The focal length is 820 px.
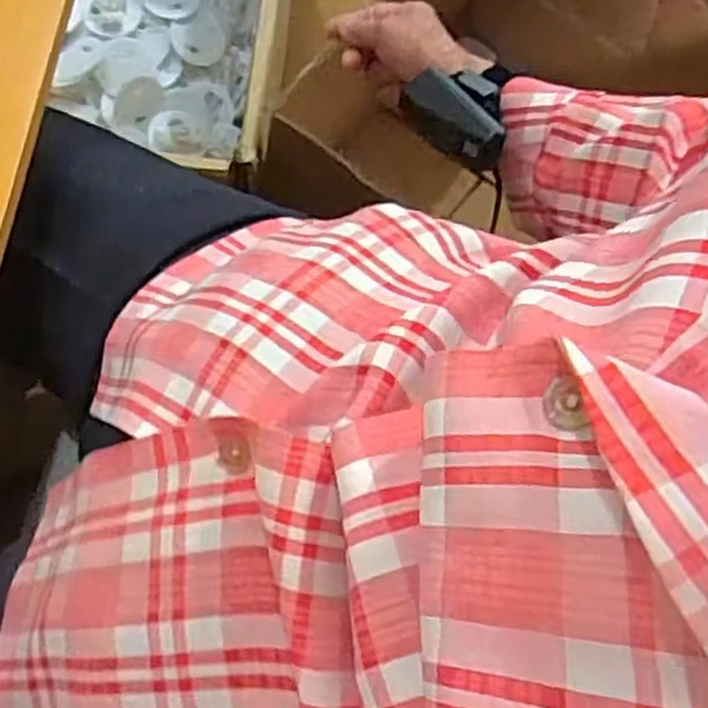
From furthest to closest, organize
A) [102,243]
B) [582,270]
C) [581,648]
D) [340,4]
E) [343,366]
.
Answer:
[340,4]
[102,243]
[343,366]
[582,270]
[581,648]

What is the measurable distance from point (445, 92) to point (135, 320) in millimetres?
250

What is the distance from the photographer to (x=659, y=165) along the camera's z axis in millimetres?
432

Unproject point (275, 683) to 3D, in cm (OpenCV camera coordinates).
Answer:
(-2.6, 10.5, 26.3)

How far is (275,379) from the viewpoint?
296 millimetres

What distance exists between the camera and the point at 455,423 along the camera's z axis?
212 millimetres

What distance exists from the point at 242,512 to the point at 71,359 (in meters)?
0.221

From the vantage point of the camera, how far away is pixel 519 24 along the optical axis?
3.176 feet

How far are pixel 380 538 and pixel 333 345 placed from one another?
9.3cm

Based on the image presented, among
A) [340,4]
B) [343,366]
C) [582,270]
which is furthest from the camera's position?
[340,4]

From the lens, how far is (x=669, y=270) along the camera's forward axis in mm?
213

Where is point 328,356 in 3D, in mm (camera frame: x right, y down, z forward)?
(-10, 1, 303)

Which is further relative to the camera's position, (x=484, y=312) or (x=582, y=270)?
(x=484, y=312)

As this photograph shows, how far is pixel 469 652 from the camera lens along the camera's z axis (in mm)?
191

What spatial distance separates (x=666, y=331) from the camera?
0.662 feet

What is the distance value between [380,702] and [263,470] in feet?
0.245

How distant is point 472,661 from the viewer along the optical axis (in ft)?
0.621

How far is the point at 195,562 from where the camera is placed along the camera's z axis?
27.8 centimetres

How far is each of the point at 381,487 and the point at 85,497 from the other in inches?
5.62

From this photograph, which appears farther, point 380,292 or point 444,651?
point 380,292

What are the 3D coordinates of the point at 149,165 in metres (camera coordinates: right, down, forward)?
(-0.136, -0.125, 0.528)

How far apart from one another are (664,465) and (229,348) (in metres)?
0.178

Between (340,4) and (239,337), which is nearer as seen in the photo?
(239,337)
